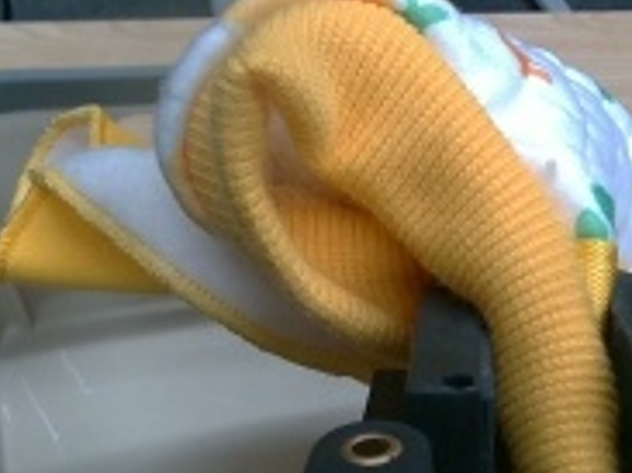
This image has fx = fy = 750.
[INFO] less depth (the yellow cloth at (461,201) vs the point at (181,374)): the yellow cloth at (461,201)
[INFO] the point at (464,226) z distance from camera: 8.9 centimeters
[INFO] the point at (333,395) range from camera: 26.1 centimeters
